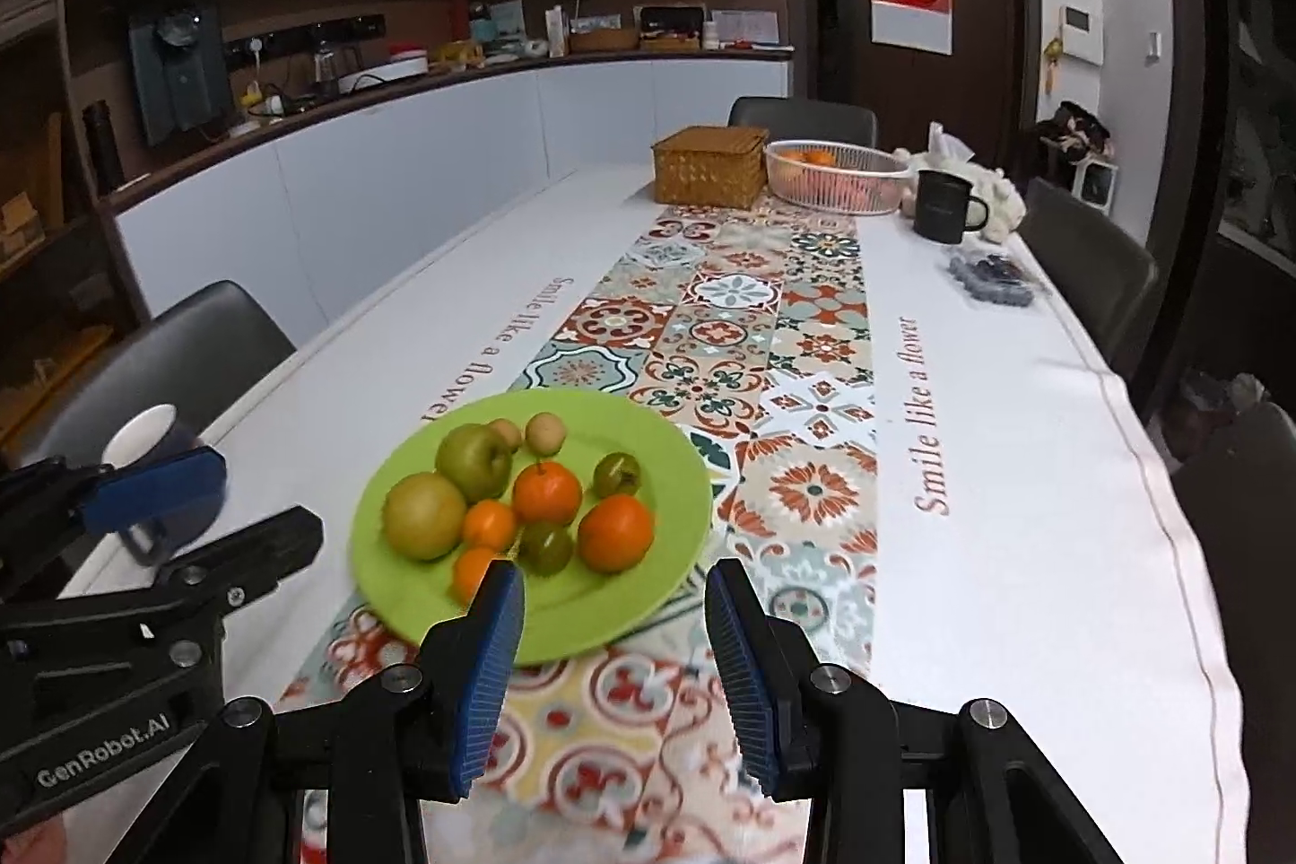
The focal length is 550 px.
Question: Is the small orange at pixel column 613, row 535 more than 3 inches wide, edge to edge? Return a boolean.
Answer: false

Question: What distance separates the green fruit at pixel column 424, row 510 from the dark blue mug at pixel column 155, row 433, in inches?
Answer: about 10.3 inches

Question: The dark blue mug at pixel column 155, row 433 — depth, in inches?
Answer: about 12.8 inches

